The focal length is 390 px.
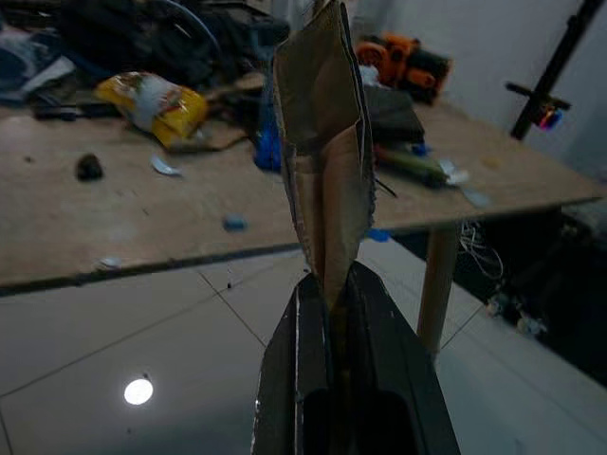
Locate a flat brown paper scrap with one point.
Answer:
(326, 160)

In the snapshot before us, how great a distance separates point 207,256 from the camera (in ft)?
1.013

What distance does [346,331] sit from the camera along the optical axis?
0.287ft

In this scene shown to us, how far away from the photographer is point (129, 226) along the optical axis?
32.7 cm

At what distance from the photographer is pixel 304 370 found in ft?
0.230

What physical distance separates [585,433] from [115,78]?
3.995ft

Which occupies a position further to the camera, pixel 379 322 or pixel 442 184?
pixel 442 184

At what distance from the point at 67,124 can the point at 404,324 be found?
477mm

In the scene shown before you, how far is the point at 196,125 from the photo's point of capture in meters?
0.438

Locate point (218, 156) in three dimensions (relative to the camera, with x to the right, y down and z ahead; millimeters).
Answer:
(-99, -76, 452)

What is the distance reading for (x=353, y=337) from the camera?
81 millimetres

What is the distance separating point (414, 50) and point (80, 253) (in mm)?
677

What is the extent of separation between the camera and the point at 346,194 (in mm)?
103

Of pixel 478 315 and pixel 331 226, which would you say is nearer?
pixel 331 226

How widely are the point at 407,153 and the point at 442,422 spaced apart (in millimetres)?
470

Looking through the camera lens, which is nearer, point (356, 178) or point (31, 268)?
point (356, 178)

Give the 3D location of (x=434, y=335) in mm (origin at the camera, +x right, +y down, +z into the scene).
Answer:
(259, 224, 762)

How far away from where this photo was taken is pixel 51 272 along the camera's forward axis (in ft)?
0.887
